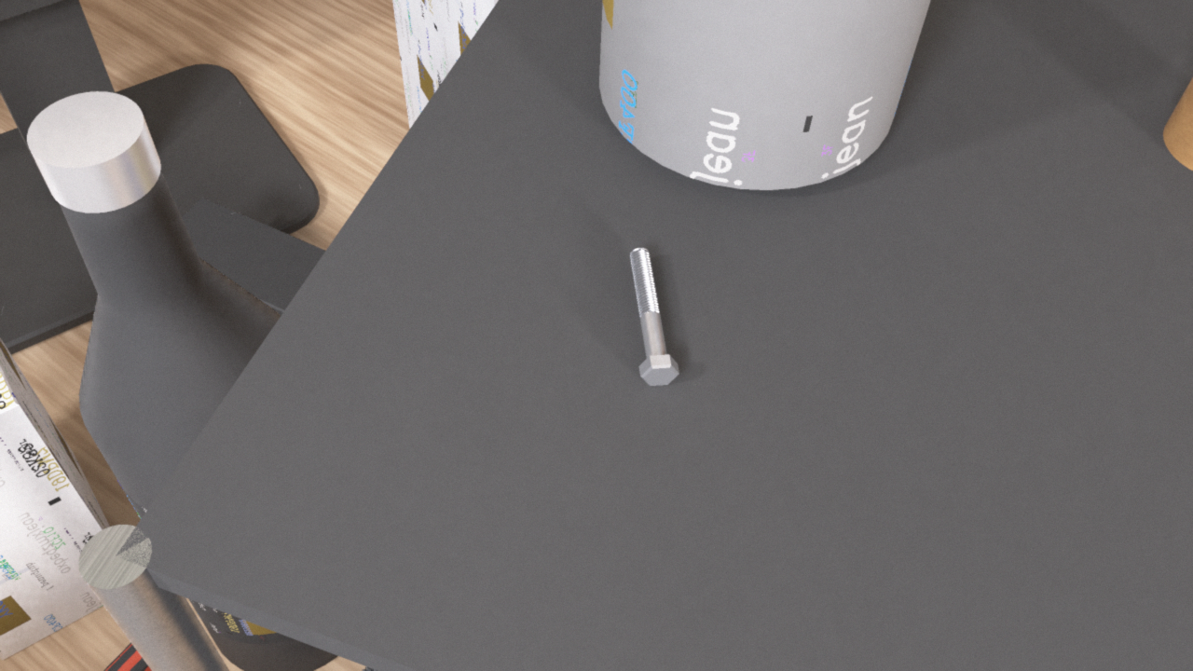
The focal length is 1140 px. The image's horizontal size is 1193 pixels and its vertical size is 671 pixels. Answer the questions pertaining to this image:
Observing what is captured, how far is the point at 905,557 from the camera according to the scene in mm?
239

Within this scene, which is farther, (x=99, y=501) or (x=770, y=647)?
(x=99, y=501)

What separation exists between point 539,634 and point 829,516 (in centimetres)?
6.7

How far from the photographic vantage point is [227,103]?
2.431 ft

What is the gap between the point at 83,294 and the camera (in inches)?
25.26

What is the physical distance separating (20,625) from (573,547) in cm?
38.5

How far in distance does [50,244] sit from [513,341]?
497mm

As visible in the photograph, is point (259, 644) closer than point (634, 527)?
No

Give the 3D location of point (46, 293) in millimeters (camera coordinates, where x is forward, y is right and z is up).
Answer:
(641, -310, 24)

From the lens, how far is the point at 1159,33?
349 mm

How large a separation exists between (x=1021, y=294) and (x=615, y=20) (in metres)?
0.122

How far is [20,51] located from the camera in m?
0.606

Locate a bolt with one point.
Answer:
(651,321)

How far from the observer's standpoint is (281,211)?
0.685 metres

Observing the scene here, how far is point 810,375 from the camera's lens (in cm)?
26.7

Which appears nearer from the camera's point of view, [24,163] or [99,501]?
[99,501]

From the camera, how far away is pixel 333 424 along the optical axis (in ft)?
0.834

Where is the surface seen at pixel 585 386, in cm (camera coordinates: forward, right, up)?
(26.3, -0.2, -1.2)
